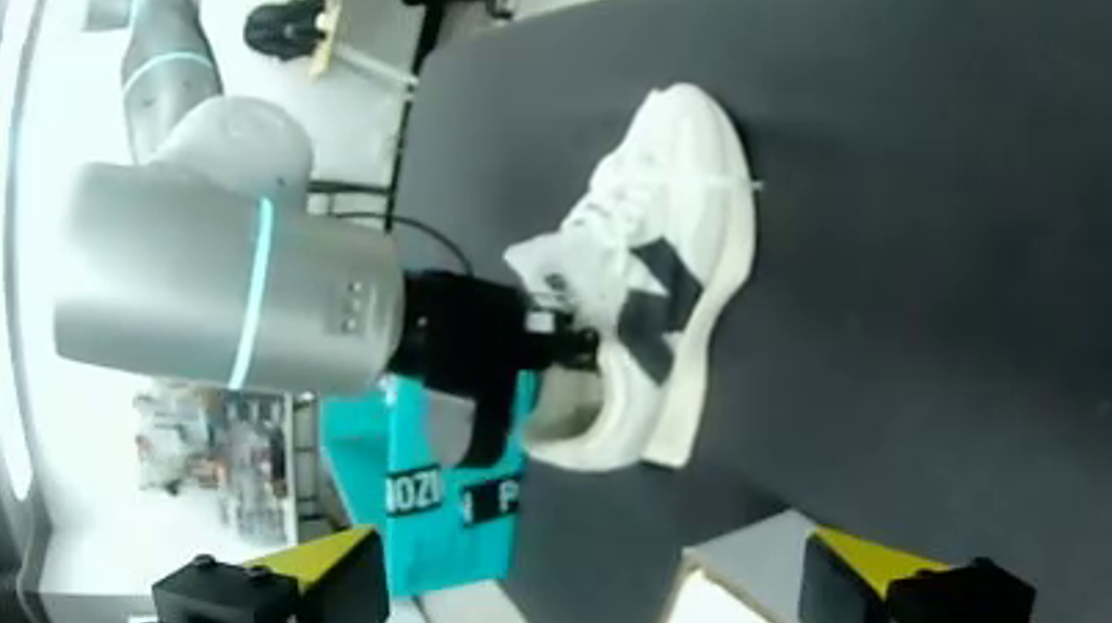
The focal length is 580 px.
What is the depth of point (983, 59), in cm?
25.1
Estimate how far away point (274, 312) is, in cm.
23.4
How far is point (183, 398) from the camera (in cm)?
277.6
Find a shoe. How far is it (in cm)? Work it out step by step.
Location: (666, 232)
Endpoints: (630, 122), (630, 464)
Apparent span = 464 - 122 = 342 px
True span ~ 24.6 cm
Distance = focal length * true span / apparent span = 580 * 24.6 / 342 = 41.7 cm
